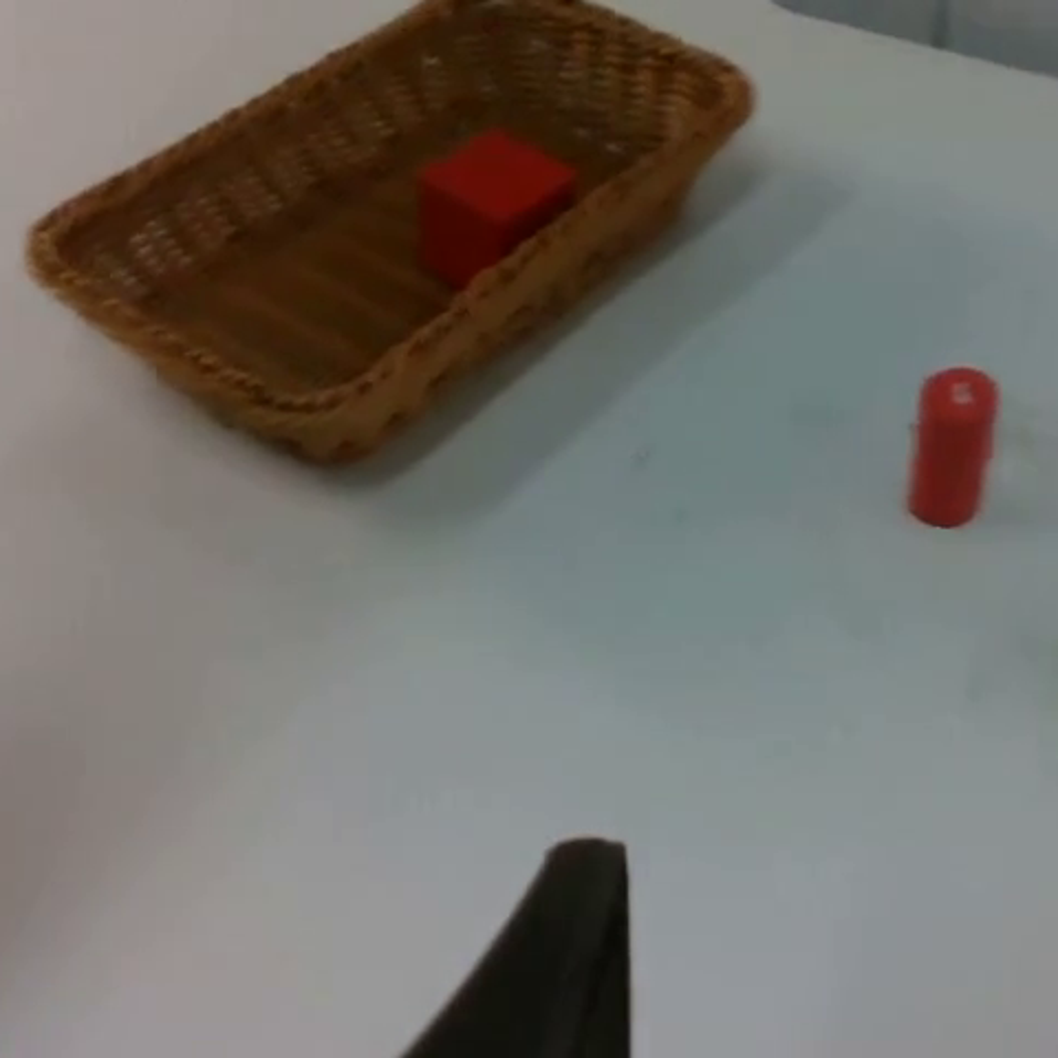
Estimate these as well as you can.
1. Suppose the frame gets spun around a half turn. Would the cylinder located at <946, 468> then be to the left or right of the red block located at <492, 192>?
left
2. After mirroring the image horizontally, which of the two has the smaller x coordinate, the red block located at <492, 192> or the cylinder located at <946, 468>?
the cylinder
